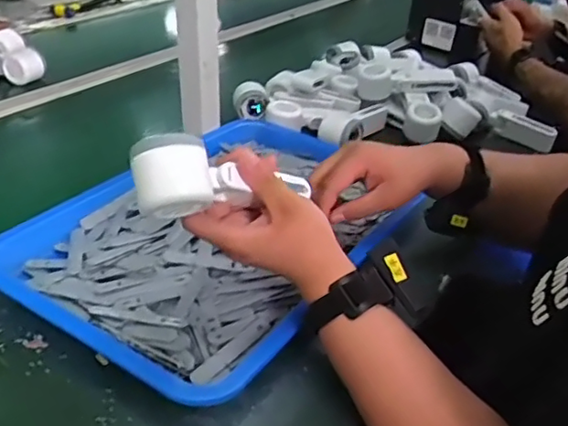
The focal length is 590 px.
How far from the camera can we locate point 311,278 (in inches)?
20.20

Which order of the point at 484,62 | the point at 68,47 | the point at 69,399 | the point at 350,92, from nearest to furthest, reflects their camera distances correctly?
the point at 69,399 < the point at 350,92 < the point at 484,62 < the point at 68,47

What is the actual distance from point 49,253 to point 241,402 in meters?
0.28

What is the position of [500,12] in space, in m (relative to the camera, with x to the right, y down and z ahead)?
(0.478, -0.443, 1.286)

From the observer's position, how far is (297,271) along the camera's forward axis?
0.51 metres

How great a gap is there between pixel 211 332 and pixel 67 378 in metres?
0.13

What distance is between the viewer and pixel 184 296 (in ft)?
1.91

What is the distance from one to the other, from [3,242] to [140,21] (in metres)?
1.05

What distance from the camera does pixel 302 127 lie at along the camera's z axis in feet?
3.15

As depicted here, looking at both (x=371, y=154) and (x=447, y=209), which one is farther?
(x=447, y=209)

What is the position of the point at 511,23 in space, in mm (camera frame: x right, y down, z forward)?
(494, -412, 1263)

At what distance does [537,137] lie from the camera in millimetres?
988

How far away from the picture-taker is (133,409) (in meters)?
0.51

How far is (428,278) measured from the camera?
685 mm

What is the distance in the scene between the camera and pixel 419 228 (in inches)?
27.10

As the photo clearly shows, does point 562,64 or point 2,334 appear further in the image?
point 562,64

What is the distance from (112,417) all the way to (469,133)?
2.475ft

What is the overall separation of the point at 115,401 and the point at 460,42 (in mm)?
1231

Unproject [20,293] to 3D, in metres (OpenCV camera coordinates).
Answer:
(-0.248, 0.076, 0.576)

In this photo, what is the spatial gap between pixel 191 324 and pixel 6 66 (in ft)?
2.51

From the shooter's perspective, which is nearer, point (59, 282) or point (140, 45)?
point (59, 282)

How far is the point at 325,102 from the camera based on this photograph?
3.349 ft

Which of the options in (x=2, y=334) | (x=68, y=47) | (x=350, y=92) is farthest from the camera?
(x=68, y=47)
